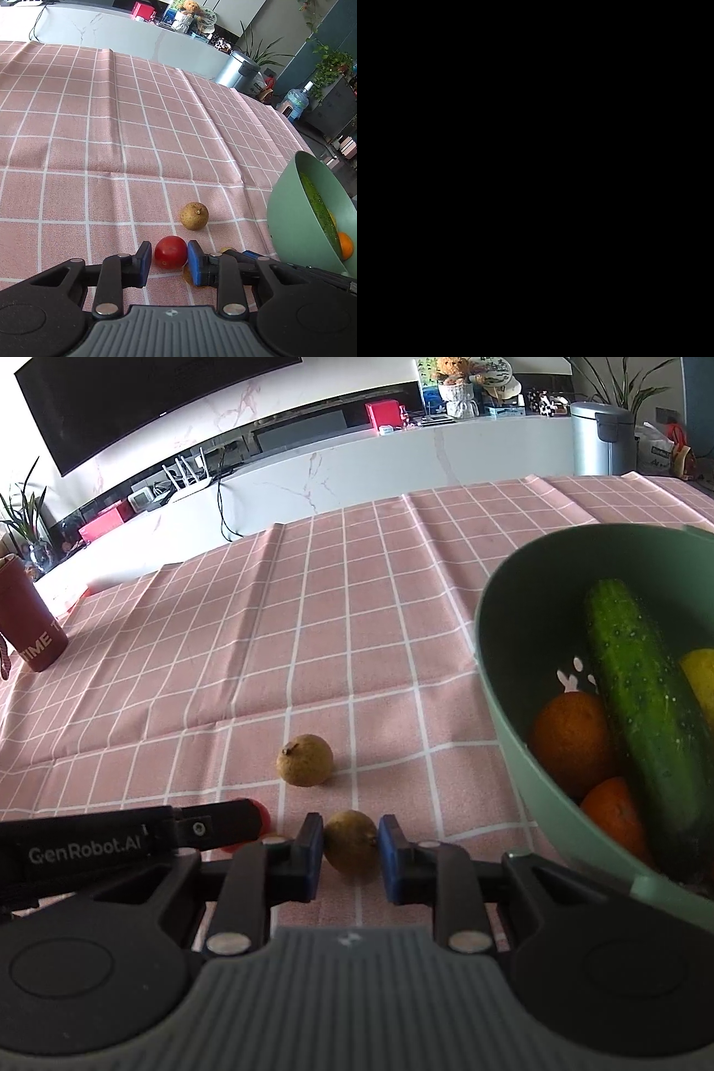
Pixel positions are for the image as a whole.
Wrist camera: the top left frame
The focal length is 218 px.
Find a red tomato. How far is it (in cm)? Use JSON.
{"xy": [170, 251], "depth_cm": 14.3}
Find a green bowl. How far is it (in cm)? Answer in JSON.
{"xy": [283, 210], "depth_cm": 20.9}
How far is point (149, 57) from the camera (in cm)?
139.5
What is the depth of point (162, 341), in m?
0.046
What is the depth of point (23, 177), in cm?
15.5
